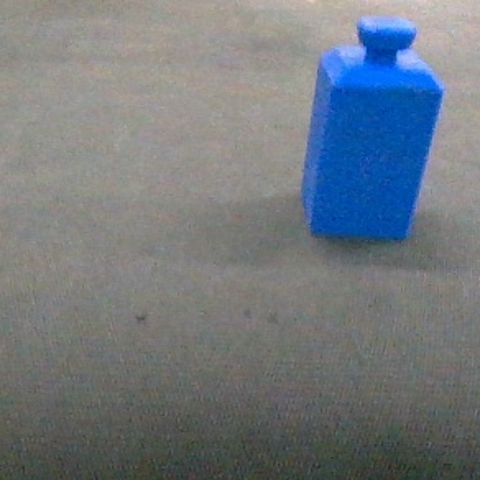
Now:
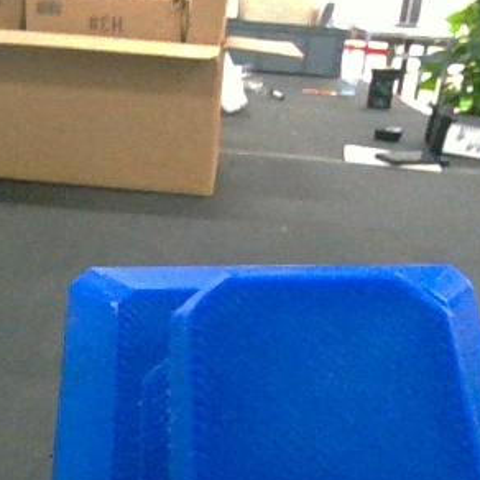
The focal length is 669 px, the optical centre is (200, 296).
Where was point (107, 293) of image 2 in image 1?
moved
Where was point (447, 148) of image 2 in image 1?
out of view
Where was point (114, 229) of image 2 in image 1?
out of view
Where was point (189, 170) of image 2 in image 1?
out of view
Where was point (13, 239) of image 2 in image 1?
[24, 1]
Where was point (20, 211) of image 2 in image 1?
out of view
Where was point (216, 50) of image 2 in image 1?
out of view
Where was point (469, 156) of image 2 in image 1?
out of view
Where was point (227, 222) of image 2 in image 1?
out of view
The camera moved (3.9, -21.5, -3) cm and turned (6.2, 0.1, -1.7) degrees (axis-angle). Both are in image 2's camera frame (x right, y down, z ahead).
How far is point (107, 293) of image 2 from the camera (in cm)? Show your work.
Match in image 1: it moved, so can't triangulate
Estimated depth ≈ 7.1 cm
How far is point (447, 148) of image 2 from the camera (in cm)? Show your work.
Match in image 1: out of view, so can't triangulate
Estimated depth ≈ 163.0 cm
